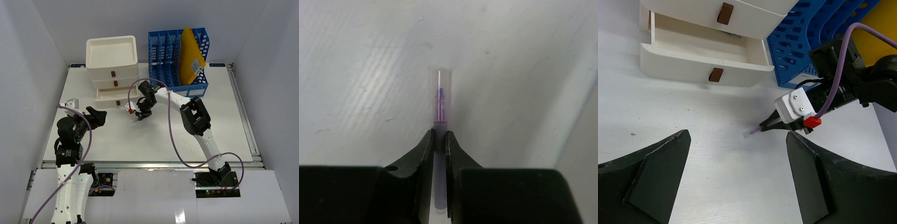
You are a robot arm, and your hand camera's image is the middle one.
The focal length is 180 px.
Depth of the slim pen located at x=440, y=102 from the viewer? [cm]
14.4 centimetres, roughly.

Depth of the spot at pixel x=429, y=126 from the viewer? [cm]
14.8 centimetres, roughly.

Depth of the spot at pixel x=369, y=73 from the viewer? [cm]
13.8 centimetres, roughly.

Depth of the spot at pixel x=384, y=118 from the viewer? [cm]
14.5 centimetres, roughly.

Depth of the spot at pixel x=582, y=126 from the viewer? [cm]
15.2 centimetres, roughly.

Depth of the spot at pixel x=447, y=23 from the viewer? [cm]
13.3 centimetres, roughly.

